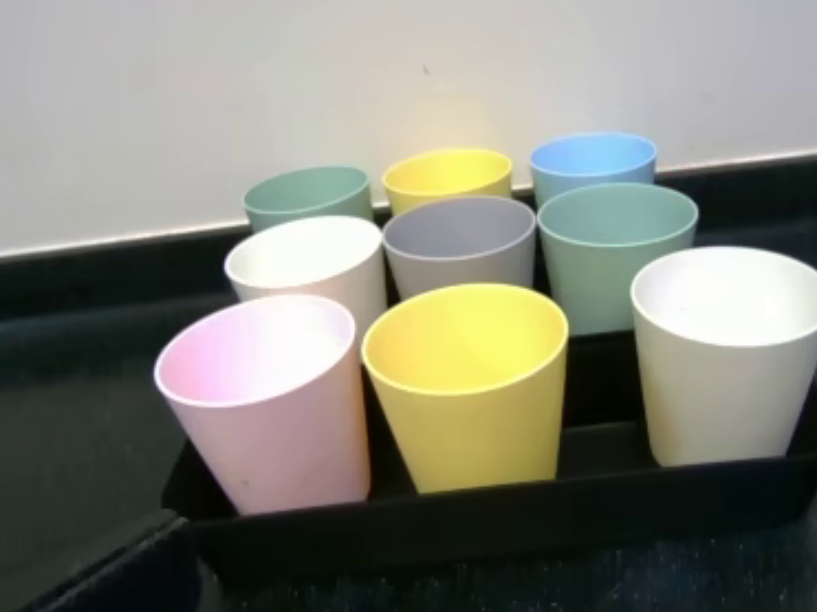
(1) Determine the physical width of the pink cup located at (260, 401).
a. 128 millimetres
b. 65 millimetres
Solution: b.
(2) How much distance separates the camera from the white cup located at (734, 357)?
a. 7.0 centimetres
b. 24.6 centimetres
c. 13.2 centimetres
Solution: b.
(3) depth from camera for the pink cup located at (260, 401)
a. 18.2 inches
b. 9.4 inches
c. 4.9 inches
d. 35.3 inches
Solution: b.
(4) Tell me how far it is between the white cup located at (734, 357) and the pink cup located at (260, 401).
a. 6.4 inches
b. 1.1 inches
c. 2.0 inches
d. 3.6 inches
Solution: a.
